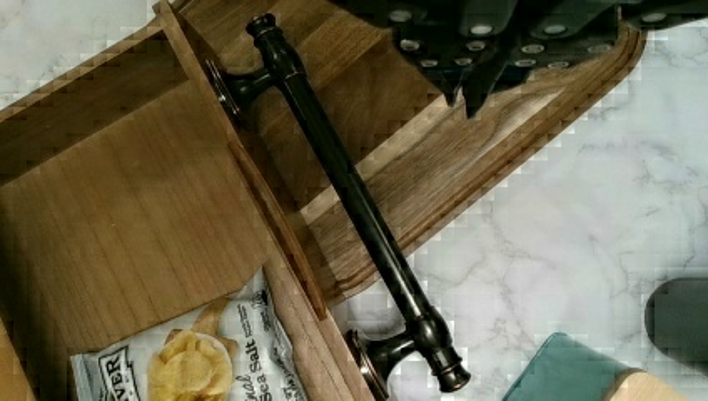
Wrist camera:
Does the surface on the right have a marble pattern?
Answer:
Yes, it's white with grey marble-like veins.
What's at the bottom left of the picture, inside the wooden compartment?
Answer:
a bag of sea salt chips
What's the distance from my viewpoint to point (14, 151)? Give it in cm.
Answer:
42.2 cm
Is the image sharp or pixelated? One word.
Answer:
Pixelated
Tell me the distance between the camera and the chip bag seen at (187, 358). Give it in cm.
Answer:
38.5 cm
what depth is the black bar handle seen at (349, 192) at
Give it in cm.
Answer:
37.9 cm
